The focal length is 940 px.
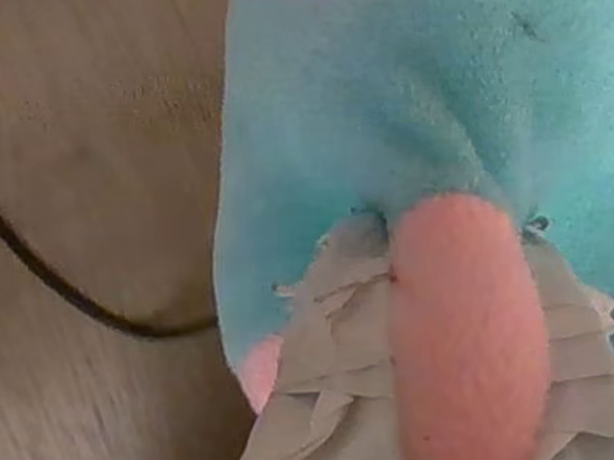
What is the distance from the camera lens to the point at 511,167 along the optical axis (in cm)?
11.9

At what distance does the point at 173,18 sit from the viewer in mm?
674

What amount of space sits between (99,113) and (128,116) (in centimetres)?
2.0

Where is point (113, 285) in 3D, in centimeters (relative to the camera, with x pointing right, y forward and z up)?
(-14.1, 69.3, -4.1)

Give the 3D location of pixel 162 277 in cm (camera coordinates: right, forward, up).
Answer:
(-10.7, 70.7, -3.6)

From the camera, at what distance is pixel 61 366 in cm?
68.7

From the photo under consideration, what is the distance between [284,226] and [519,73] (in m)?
0.038

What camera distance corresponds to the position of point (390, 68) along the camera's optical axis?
122mm

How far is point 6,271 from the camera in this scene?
659 millimetres

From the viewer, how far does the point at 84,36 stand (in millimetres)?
652

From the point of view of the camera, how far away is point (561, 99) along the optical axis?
0.415ft

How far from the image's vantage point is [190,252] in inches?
28.05

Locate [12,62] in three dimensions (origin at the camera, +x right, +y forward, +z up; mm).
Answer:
(-194, 636, 109)

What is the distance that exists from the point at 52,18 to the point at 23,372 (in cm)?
24.7

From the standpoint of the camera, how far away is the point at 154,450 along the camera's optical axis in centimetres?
73.2

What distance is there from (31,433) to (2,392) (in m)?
0.039

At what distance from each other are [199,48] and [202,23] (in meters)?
0.017

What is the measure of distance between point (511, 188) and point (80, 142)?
1.894 ft
